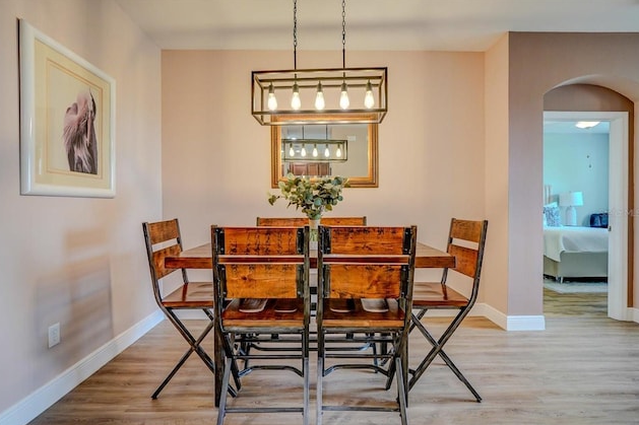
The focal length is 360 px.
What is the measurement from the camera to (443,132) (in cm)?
340

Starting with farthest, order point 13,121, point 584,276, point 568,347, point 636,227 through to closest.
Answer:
point 584,276 > point 636,227 > point 568,347 > point 13,121

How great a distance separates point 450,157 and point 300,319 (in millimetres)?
2421

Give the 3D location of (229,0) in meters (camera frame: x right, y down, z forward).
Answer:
(-0.66, -1.54, 2.61)

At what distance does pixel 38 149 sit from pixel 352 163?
2336 millimetres

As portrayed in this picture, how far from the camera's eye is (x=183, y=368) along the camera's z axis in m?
2.28

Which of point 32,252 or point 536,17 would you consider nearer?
point 32,252

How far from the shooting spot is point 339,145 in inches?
133

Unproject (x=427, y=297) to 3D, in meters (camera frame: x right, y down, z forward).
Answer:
(0.61, 0.48, 2.03)

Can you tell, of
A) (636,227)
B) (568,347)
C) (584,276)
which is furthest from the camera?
(584,276)

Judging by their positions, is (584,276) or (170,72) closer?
(170,72)

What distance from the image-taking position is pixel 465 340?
9.11 ft

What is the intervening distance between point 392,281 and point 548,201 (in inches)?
280

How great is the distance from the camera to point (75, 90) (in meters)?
2.08

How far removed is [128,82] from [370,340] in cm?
258

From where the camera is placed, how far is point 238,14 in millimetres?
2788

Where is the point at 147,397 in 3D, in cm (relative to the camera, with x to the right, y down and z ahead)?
(-93, 100, 195)

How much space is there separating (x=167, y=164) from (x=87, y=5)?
54.4 inches

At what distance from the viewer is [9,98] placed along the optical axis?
164cm

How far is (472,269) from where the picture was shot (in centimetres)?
198

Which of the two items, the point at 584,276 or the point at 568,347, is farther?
the point at 584,276

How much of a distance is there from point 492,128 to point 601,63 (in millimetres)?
980

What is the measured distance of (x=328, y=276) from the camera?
155 cm
